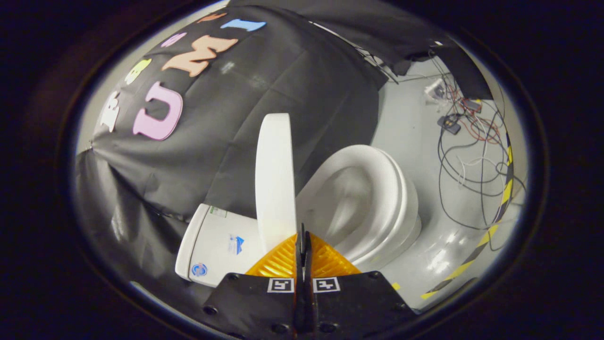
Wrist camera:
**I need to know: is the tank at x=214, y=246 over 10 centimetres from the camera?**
yes

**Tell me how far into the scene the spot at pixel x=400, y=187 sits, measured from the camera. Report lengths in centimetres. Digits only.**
20.8

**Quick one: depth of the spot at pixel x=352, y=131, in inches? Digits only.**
29.8

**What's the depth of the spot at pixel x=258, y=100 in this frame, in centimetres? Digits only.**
56.6

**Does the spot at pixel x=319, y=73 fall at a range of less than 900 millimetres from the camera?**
yes

